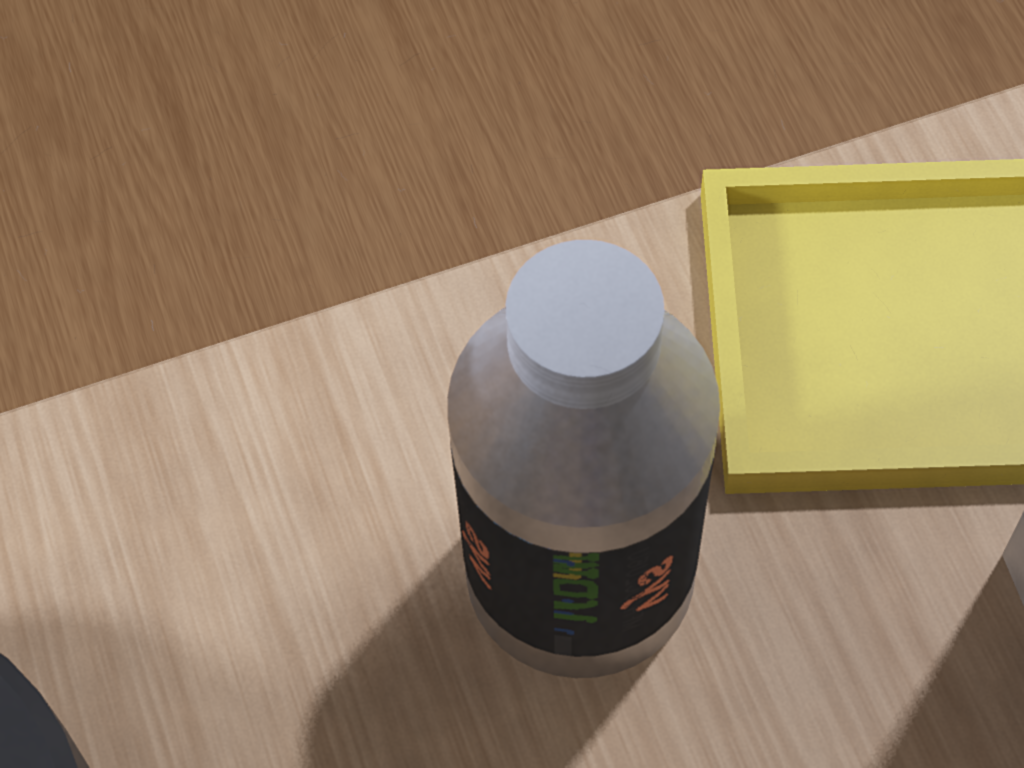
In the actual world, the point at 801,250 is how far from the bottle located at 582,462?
16 cm
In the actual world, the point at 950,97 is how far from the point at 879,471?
106 cm
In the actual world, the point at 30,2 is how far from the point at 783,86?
59 cm
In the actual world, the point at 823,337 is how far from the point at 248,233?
98 cm
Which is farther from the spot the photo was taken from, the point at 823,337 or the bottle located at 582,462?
the point at 823,337
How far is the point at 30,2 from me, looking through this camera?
156 cm
